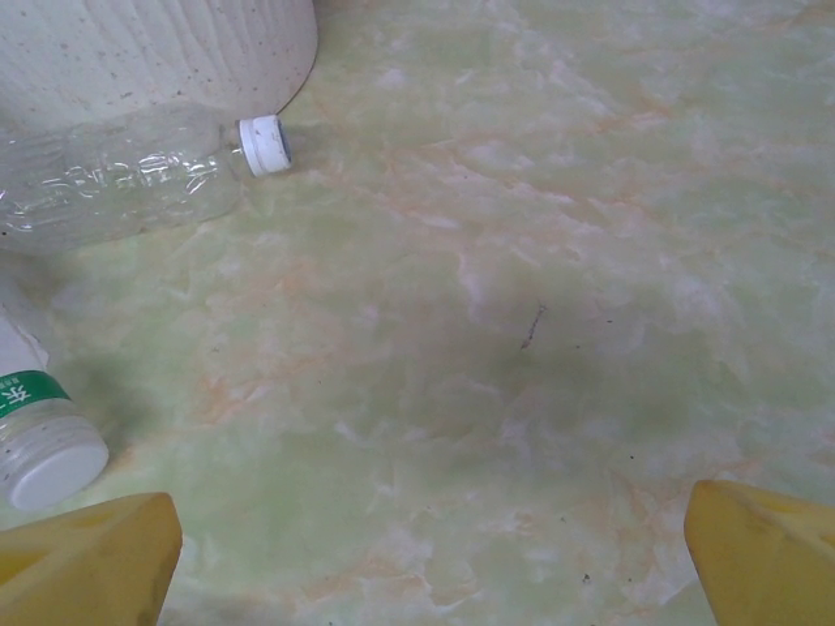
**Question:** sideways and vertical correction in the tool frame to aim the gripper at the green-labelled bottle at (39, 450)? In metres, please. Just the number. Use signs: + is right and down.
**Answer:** (-0.158, 0.065)

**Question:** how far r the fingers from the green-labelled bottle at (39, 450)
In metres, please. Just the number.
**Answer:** 0.195

